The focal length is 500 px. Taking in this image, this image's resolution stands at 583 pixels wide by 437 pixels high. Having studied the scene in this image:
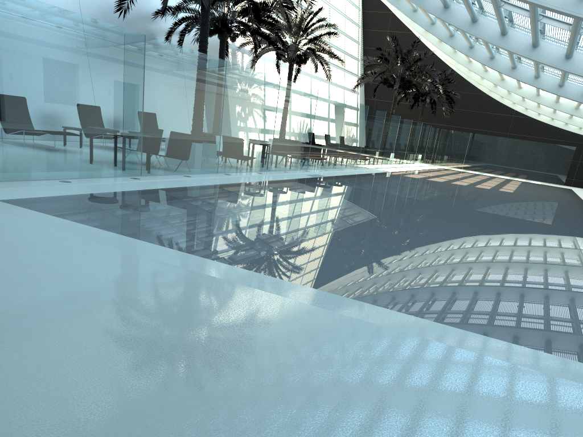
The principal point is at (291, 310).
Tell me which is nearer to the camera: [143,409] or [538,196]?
[143,409]

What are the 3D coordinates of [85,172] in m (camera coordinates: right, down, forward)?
(-3.77, -2.54, 9.08)

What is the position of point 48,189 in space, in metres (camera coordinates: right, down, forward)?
(-3.81, -1.89, 7.76)

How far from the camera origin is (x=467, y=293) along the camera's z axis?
18.2ft

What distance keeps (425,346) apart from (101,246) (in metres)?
3.40

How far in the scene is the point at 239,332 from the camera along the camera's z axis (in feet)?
11.7

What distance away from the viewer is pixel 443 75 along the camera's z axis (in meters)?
34.5

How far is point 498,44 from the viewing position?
47.8ft

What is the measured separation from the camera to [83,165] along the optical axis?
29.5 ft

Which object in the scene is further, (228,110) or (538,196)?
(538,196)

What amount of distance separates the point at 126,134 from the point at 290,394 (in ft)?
28.1

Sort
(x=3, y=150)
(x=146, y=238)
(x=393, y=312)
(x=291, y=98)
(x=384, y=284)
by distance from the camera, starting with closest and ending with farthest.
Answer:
(x=393, y=312)
(x=384, y=284)
(x=146, y=238)
(x=3, y=150)
(x=291, y=98)

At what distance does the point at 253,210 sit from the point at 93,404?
6533mm

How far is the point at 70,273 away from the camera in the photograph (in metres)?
4.23

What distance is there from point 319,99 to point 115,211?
478 inches

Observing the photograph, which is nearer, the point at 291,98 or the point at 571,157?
the point at 291,98

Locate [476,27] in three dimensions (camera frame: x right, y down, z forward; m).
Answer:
(5.48, -8.40, 14.68)

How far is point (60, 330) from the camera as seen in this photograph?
321 cm

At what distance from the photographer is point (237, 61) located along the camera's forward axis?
23.7 metres

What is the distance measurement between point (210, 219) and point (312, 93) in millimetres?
10999

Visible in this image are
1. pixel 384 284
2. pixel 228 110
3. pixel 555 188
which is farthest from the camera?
pixel 555 188

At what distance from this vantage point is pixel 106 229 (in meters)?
6.03

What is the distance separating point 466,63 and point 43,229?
86.1 feet
